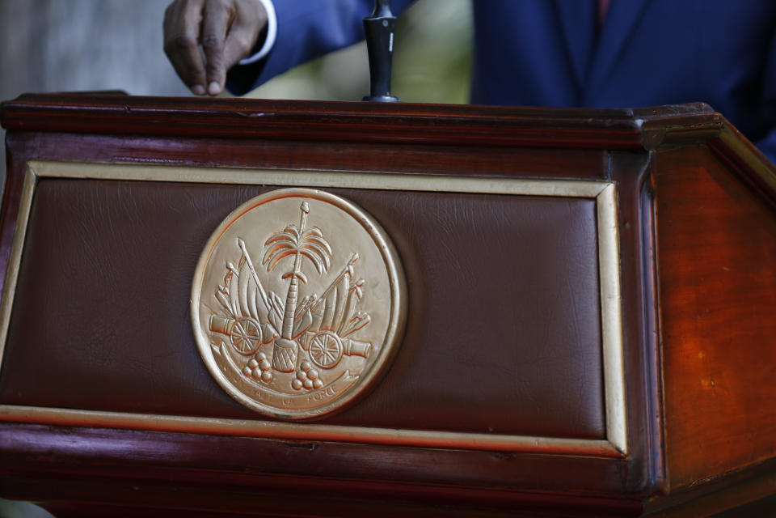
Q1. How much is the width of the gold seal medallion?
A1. Approximately 0.26 meters

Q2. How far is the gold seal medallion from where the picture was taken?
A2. Approximately 1.26 meters

